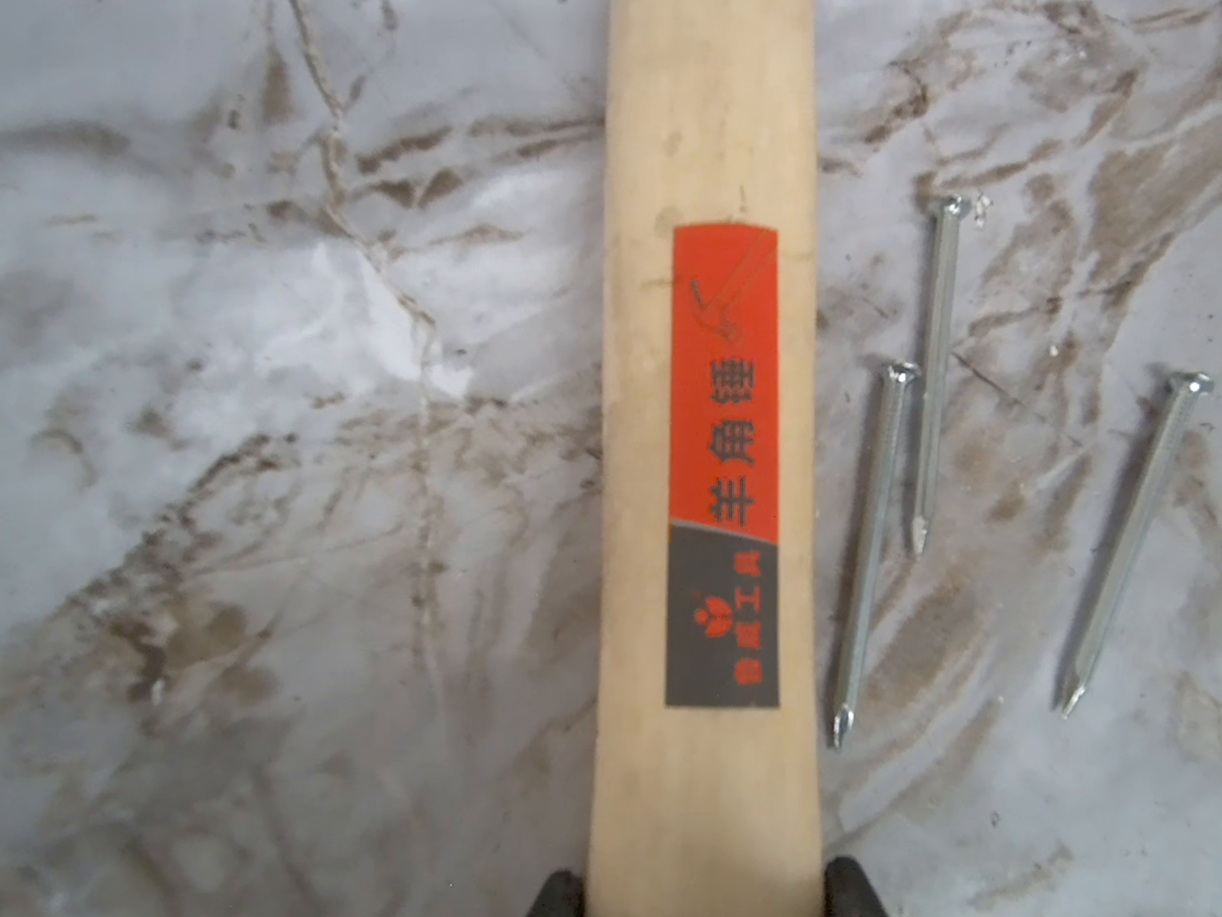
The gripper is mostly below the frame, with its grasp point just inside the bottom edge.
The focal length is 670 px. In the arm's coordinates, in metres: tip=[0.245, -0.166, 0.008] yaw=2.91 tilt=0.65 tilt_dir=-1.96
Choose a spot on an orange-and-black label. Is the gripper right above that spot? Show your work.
Orange-and-black label: at (720, 618)
Spot straight below the gripper: (679, 907)
Offset right in the picture ≈ 0.004 m
Offset up in the picture ≈ 0.037 m
Picture right, in the arm's axes = (cos(yaw), sin(yaw)) = (cos(2.91), sin(2.91)) = (-0.973, 0.230)
Picture up, in the arm's axes = (-sin(yaw), cos(yaw)) = (-0.230, -0.973)
Move = offset right × picture right + offset up × picture up = 0.004 × (-0.973, 0.230) + 0.037 × (-0.230, -0.973) = (-0.012, -0.035) m
New position = tip + move = (0.245, -0.166) + (-0.012, -0.035) = (0.233, -0.201) m
Length of the move = √((-0.012)² + (-0.035)²) = 0.037 m
Lined up (within 0.02 m)? 0.037 ≥ 0.02, so no
